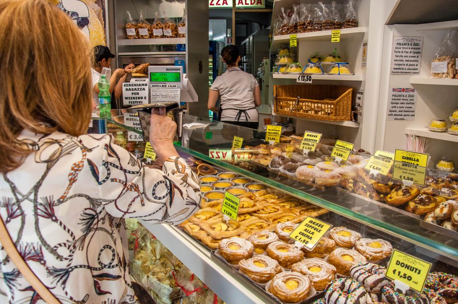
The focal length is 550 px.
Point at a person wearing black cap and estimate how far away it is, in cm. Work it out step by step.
Position in the image: (235, 92)
Opposite edges: (226, 45), (241, 125)
Span in pixels = √((241 - 226)² + (125 - 45)²) = 81 px
Physical span ≈ 68.0 cm
Depth = focal length · physical span / span in pixels = 550 · 68.0 / 81 = 461.7 cm
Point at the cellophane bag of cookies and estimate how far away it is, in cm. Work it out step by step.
Position in the image: (294, 20)
Opposite edges: (291, 33), (297, 5)
Span in pixels = √((297 - 291)² + (33 - 5)²) = 29 px
Physical span ≈ 20.8 cm
Depth = focal length · physical span / span in pixels = 550 · 20.8 / 29 = 394.5 cm
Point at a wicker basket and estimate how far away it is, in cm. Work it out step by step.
Position in the image: (313, 101)
Opposite edges: (273, 98), (350, 104)
Span in pixels = √((350 - 273)² + (104 - 98)²) = 77 px
Physical span ≈ 54.3 cm
Depth = focal length · physical span / span in pixels = 550 · 54.3 / 77 = 387.9 cm
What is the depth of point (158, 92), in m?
3.085
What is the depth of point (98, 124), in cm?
319.9
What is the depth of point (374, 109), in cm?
353.5
